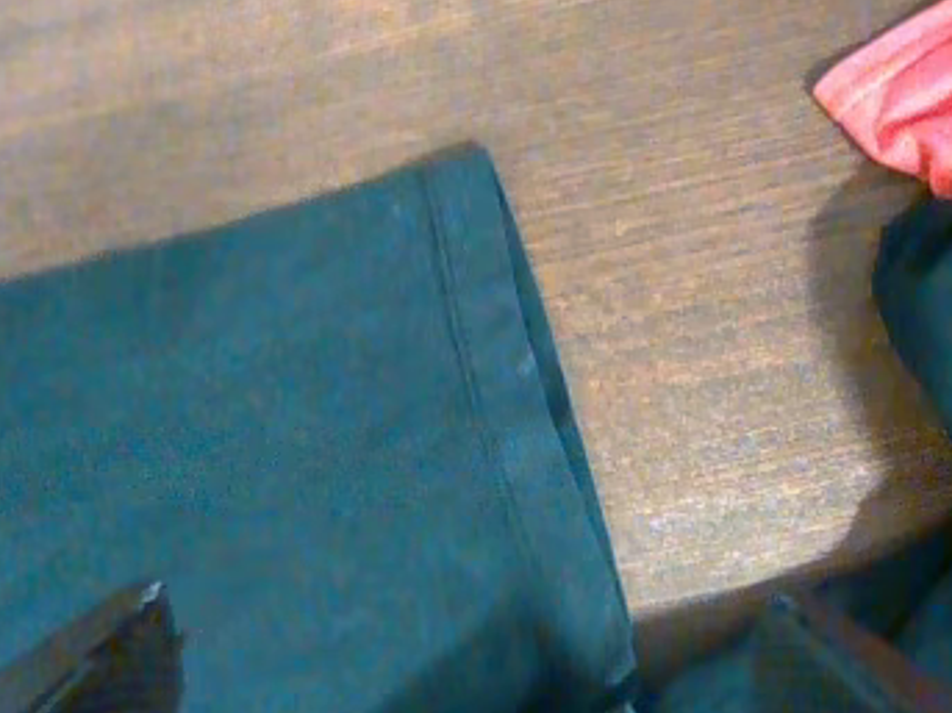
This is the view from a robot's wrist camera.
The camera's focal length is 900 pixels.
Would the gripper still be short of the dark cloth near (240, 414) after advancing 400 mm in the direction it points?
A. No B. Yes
A
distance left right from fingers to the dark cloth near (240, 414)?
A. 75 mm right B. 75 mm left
B
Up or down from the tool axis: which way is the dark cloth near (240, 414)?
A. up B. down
B
